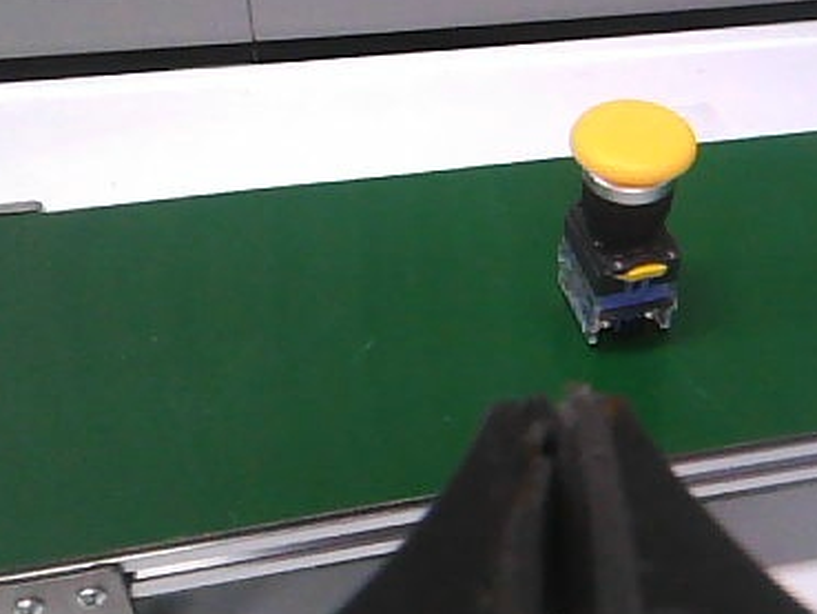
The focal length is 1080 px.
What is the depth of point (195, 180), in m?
0.52
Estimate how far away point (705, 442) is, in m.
0.33
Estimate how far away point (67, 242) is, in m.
0.38
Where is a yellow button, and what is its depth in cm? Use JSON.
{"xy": [632, 142], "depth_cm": 31.2}
